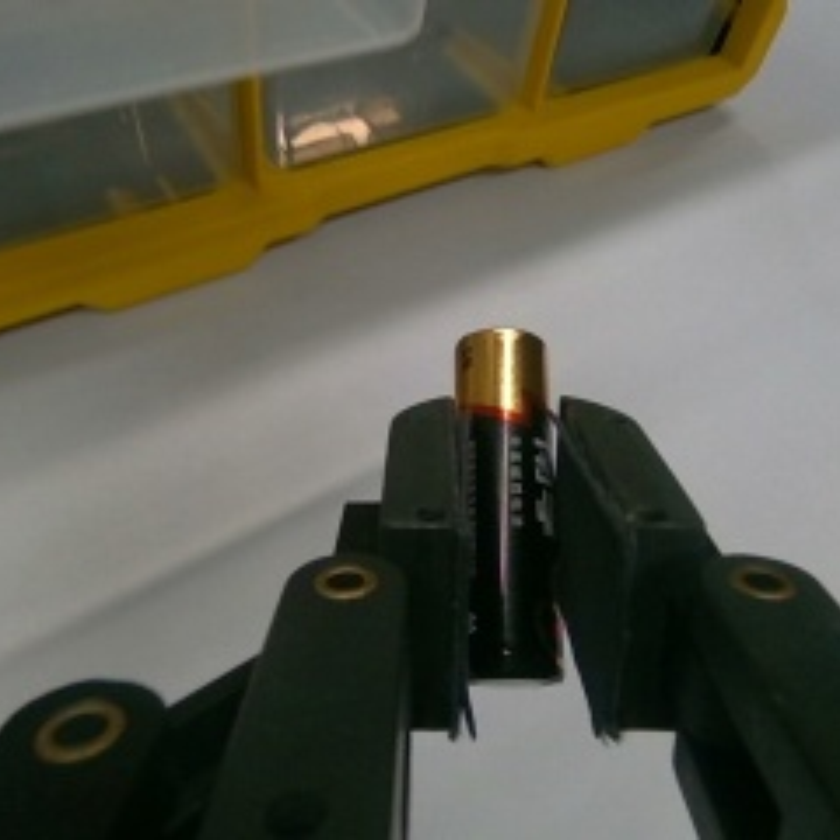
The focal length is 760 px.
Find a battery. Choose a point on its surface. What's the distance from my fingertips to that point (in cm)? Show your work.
Where the fingertips would meet: at (492, 470), depth ≈ 11.4 cm
Battery: at (502, 355), depth ≈ 9.3 cm
Forward = object depth − fingertip depth = 9.3 − 11.4 = -2.1 cm
Right of the fingertips ≈ 0.0 cm
Down from the fingertips ≈ -1.5 cm
Straight-line distance = √(forward² + right² + down²) = √((-2.1)² + 0.0² + (-1.5)²) = 2.6 cm
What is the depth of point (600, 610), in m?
0.08
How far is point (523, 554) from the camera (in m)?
0.09
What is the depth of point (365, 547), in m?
0.09
